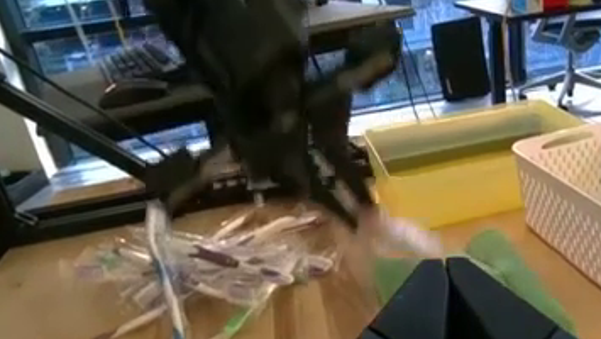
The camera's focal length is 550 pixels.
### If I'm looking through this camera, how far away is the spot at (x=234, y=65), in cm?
31.7

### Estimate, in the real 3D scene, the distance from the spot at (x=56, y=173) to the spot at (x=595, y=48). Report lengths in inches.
137.2

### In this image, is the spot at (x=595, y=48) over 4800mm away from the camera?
no

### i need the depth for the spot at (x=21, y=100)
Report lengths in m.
0.682

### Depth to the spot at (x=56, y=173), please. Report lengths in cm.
351.9

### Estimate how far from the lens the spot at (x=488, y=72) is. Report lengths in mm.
3203

